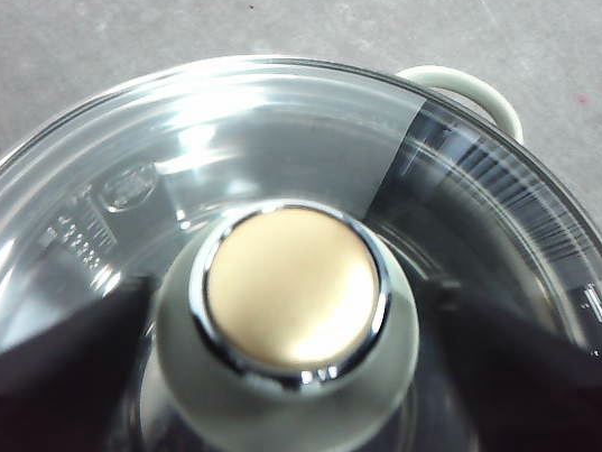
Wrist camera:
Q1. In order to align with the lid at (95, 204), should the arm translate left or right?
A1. left

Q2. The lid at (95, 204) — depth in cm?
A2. around 20.5 cm

